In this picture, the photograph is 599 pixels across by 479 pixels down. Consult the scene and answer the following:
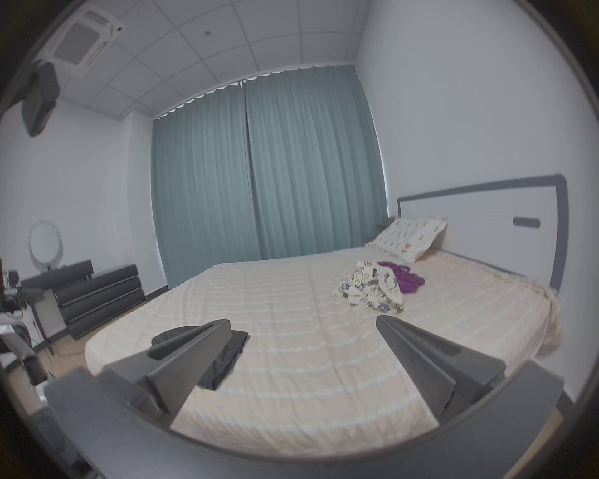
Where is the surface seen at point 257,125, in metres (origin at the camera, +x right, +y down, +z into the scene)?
(-0.528, -1.439, 1.761)

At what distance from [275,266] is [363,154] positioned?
5.389 feet

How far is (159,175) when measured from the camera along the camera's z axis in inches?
74.21

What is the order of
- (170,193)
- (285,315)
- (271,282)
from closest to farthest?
(285,315)
(271,282)
(170,193)

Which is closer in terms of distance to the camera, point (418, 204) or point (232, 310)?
point (232, 310)

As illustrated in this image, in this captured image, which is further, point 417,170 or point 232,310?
point 417,170

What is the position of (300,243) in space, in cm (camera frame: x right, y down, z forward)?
(0.9, 4.3, 193.2)

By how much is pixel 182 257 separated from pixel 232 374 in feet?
7.546

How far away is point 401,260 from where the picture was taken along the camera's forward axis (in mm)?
976

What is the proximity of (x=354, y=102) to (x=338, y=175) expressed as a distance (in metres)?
1.051

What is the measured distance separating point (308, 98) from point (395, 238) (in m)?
1.978

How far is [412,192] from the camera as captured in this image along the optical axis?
49.25 inches

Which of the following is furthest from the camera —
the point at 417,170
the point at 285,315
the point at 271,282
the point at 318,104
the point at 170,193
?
the point at 170,193

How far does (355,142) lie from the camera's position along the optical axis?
5.659 ft

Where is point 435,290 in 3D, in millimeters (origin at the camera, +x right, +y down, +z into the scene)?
(595, 220, 559)

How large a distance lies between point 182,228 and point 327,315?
90.22 inches

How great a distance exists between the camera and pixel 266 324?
1.847 feet

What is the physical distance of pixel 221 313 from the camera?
2.120 feet

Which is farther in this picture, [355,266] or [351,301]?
[355,266]

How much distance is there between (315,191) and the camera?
184.0cm

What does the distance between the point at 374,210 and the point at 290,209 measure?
1.029 m

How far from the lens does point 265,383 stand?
0.304m

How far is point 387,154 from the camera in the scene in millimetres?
1561
